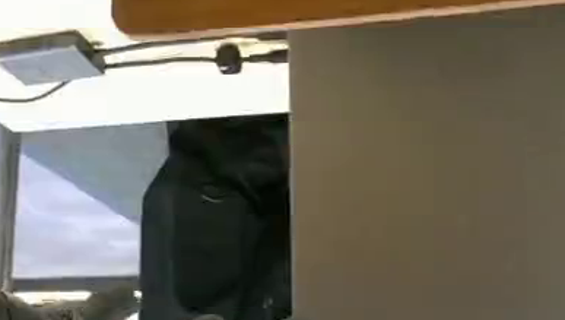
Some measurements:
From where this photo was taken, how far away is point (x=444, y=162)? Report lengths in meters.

0.301 meters

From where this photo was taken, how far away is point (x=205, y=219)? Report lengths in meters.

0.731 meters

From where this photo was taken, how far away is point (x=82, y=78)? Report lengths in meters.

0.470 meters

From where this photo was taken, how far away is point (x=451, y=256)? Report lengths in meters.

0.274 meters

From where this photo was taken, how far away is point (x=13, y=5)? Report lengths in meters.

0.401 meters

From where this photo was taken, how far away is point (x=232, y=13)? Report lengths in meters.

0.162 meters

